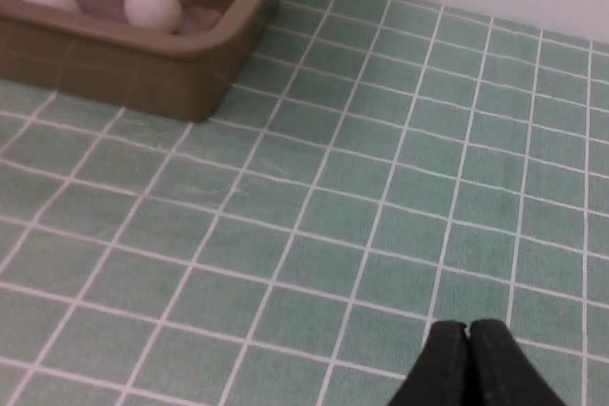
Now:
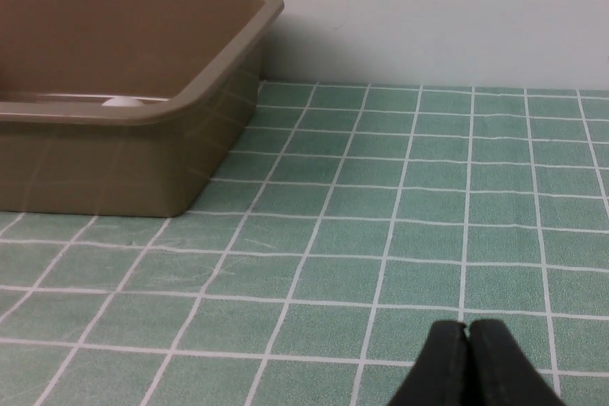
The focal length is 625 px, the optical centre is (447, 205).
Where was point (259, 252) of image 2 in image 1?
[272, 175]
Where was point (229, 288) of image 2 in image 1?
[243, 209]
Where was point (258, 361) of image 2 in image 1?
[266, 286]
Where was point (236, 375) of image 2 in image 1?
[246, 295]
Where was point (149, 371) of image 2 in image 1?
[173, 280]
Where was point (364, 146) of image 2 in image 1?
[378, 71]
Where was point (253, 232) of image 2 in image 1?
[267, 153]
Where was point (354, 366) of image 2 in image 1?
[344, 304]
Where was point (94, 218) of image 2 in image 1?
[122, 110]
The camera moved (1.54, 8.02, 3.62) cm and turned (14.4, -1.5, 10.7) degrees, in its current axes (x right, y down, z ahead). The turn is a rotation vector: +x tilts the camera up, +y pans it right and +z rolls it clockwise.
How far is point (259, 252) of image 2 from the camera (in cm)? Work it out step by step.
Same point in image 1: (272, 175)
Lens distortion: small
Corrected for the turn = (272, 175) rotated by (-14.4, 1.5, -10.7) degrees = (297, 365)
Parallax in y = 365 - 252 = 113 px
Pixels from centre = 365 - 205 = 160 px
Depth = (focal length * move down - pixels from centre * move ahead) / parallax = (625 * 8.02 - 160 * 3.62) / 113 = (5012.5 - 579.2) / 113 = 4433.3 / 113 = 39.2 cm
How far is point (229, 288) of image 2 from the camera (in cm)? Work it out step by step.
Same point in image 1: (243, 209)
Lens distortion: small
Corrected for the turn = (243, 209) rotated by (-14.4, 1.5, -10.7) degrees = (272, 406)
Parallax in y = 406 - 288 = 118 px
Pixels from centre = 406 - 205 = 201 px
Depth = (focal length * move down - pixels from centre * move ahead) / parallax = (625 * 8.02 - 201 * 3.62) / 118 = (5012.5 - 727.62) / 118 = 4284.88 / 118 = 36.3 cm
